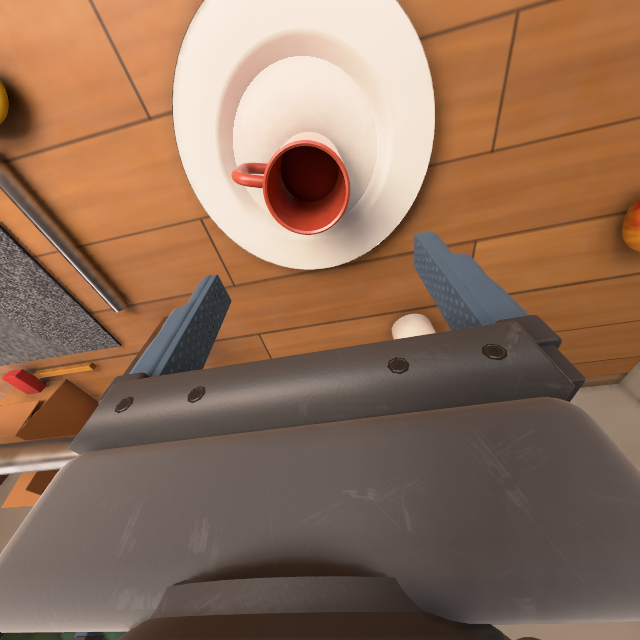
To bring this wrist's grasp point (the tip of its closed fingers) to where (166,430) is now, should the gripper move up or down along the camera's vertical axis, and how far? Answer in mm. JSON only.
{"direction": "down", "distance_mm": 54}

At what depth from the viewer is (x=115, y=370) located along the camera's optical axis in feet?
1.85

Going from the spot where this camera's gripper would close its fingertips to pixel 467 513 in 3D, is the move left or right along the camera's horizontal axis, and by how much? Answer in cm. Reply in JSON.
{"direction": "right", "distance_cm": 2.4}

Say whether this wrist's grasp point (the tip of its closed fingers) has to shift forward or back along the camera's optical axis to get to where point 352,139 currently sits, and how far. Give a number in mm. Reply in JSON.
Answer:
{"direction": "forward", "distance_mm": 141}

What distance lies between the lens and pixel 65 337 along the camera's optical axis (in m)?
0.49

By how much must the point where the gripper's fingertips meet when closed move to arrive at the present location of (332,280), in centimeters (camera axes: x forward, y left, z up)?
(26.7, -2.3, 3.5)

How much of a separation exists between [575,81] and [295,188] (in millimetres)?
305

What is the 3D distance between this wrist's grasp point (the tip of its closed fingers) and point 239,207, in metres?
0.23

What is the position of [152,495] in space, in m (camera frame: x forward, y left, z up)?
(0.048, 0.031, -0.033)

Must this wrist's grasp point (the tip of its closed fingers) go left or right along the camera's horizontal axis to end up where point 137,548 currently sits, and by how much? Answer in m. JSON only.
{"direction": "left", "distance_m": 0.027}

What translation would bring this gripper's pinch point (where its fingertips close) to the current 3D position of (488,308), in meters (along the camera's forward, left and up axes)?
(-0.066, -0.057, -0.025)

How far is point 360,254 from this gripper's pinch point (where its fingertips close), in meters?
0.23

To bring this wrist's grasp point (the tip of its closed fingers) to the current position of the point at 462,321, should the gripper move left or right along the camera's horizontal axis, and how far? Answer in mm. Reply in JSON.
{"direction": "right", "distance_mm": 55}

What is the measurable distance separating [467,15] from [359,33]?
10.0cm

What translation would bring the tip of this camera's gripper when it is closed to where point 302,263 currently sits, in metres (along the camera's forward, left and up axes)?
(0.228, 0.023, 0.053)

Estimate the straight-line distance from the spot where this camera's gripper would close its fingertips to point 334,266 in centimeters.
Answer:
25.7

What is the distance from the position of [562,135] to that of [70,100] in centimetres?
53.5

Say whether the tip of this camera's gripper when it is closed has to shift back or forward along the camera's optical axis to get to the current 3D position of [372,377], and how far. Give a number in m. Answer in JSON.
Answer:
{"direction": "back", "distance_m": 0.091}

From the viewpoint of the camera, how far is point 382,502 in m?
0.04

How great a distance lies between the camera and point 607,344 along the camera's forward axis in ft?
1.68
